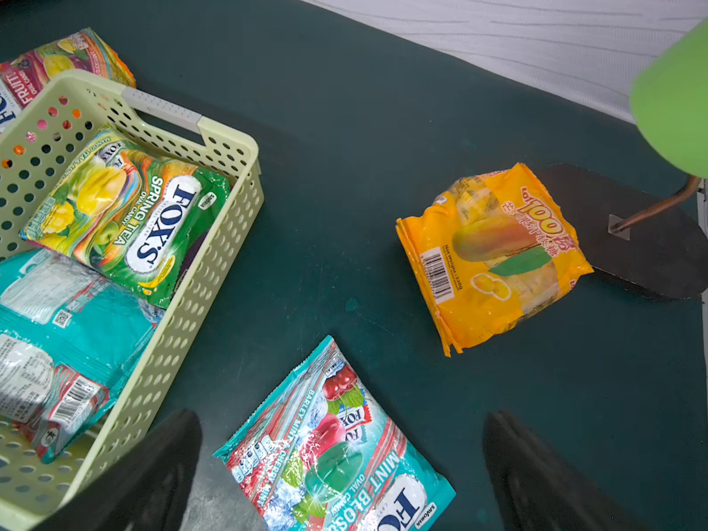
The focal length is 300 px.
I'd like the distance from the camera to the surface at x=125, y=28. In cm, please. It's 40.5 centimeters away.
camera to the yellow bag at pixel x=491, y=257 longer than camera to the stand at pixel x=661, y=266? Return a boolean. False
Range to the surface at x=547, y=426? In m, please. Roughly 0.316 meters from the viewpoint.
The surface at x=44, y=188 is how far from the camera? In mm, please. Roughly 274 millimeters from the viewpoint.
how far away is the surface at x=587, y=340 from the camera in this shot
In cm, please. Its depth is about 35.0 centimeters.
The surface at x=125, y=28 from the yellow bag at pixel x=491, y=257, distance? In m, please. I get 0.572 meters.
